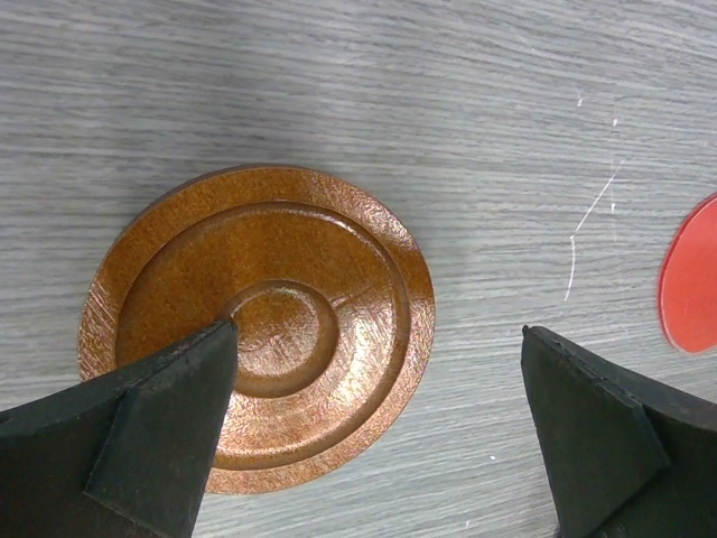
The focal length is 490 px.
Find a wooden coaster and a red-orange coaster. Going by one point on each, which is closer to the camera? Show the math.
Wooden coaster: pixel (268, 247), depth ~ 14.2 cm
Red-orange coaster: pixel (713, 266), depth ~ 24.4 cm
Depths: 14.2 < 24.4
Answer: wooden coaster
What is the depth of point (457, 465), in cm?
21.5
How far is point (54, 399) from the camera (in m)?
0.085
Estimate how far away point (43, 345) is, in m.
0.136
